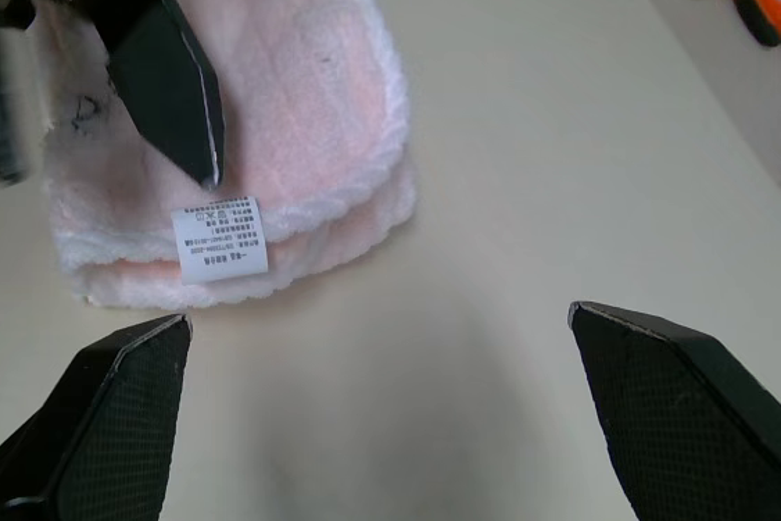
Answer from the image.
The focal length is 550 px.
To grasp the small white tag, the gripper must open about 2.6 centimetres.
